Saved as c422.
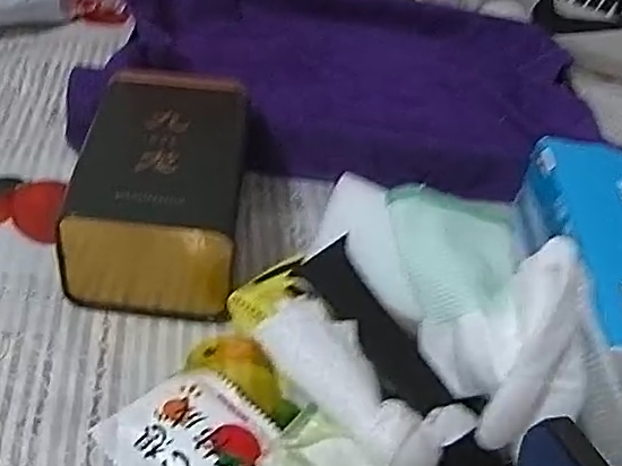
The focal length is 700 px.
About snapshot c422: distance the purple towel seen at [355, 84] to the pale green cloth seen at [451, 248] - 24.7 centimetres
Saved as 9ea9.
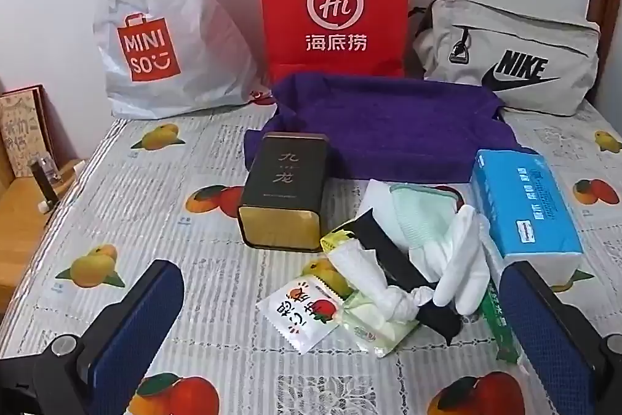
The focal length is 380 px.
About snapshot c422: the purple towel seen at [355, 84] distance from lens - 49.7 centimetres
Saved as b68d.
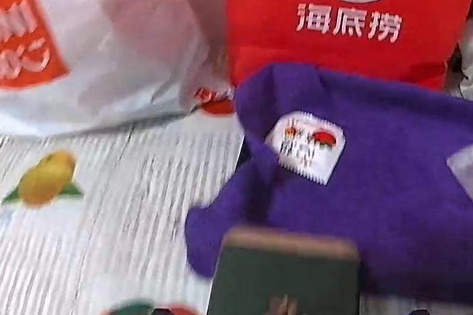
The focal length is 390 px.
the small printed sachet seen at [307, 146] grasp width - 6.4 centimetres
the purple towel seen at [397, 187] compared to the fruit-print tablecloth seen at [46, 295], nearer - the fruit-print tablecloth
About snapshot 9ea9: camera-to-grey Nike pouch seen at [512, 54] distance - 57.4 centimetres
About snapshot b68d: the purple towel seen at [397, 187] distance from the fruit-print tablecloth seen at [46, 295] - 29.6 centimetres
